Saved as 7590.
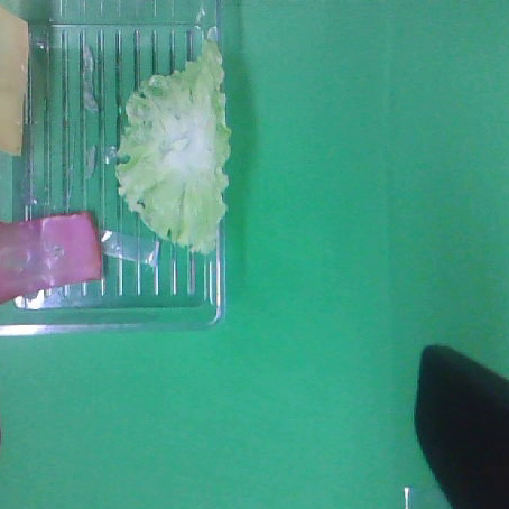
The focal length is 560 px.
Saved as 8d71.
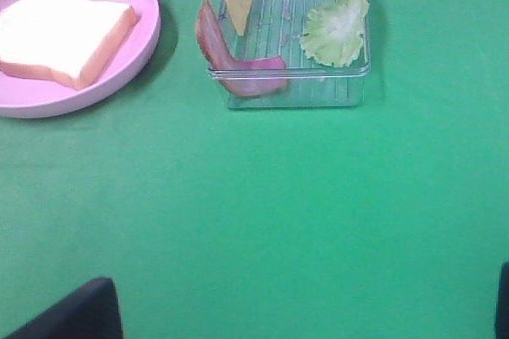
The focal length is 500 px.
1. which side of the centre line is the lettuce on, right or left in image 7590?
Left
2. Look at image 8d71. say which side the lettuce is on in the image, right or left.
Right
